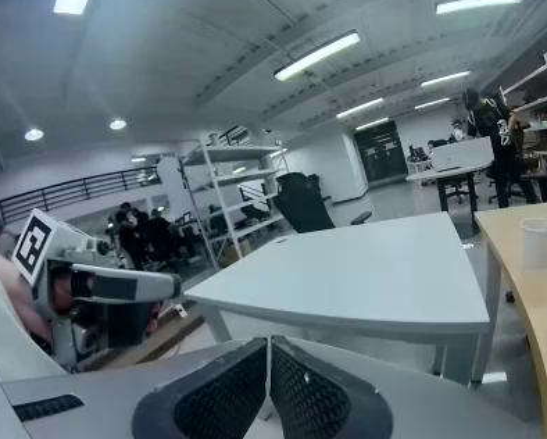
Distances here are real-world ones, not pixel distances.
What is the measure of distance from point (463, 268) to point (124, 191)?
5.714 m

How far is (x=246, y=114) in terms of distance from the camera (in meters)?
4.271

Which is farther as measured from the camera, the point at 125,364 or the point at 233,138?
the point at 233,138

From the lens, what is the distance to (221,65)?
8.295 feet

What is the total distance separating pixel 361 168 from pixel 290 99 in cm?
279.6

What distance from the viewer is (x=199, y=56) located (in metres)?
2.199

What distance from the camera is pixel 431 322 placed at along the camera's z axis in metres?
0.233

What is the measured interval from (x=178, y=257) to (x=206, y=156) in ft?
7.356

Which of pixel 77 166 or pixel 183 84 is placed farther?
pixel 77 166

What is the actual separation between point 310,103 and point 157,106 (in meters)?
3.295

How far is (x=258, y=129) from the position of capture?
4424mm

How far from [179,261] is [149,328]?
4.023 meters

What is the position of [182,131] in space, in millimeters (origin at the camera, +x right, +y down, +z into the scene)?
(-1858, -1846, 3994)

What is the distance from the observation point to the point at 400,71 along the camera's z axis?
11.706 ft

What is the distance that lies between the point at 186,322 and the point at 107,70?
297.2cm

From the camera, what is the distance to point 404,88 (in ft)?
13.583

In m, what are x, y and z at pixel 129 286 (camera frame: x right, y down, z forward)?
(-0.147, 0.067, 0.181)

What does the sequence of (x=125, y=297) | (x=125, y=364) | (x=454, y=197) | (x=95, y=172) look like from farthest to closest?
1. (x=95, y=172)
2. (x=454, y=197)
3. (x=125, y=364)
4. (x=125, y=297)

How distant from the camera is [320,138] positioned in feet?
18.158

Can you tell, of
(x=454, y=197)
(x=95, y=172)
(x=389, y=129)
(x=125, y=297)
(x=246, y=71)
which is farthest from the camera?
(x=389, y=129)

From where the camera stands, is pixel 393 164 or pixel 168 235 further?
pixel 393 164

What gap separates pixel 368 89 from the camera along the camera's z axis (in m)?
4.378

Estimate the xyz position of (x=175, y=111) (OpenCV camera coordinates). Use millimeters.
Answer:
(-1668, -1883, 3244)
